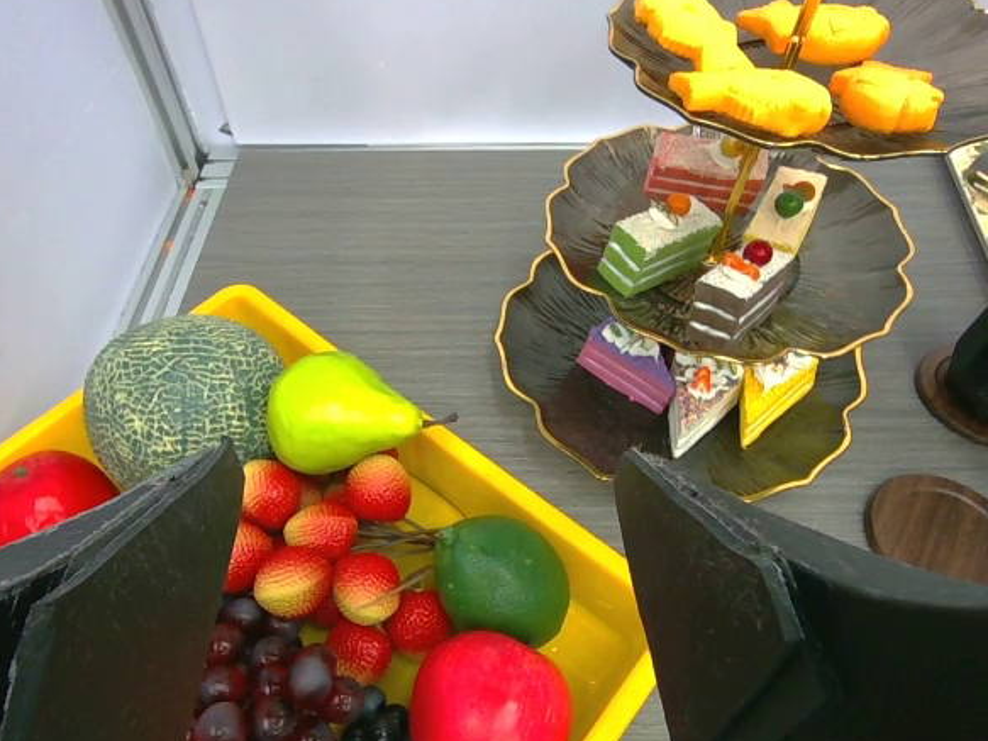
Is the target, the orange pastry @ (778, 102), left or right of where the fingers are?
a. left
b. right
b
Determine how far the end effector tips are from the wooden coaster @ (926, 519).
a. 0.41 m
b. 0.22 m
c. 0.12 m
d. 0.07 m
a
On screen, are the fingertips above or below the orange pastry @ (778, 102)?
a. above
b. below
b
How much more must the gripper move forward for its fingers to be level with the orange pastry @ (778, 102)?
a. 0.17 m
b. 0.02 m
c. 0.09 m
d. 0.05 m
a
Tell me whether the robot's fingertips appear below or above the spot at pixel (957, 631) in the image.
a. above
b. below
a
